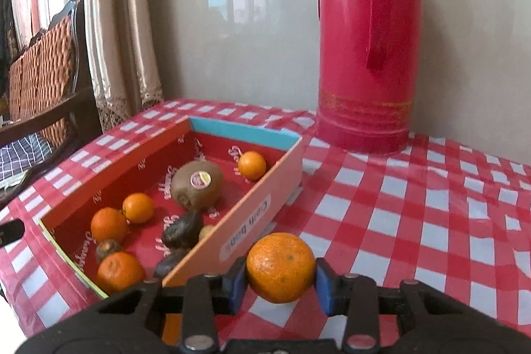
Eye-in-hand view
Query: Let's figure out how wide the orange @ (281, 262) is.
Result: 0.030 m
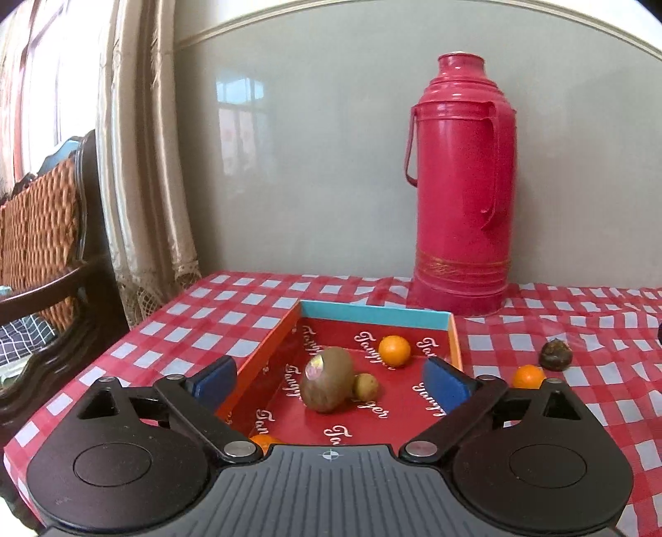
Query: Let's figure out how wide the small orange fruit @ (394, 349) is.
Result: 0.032 m
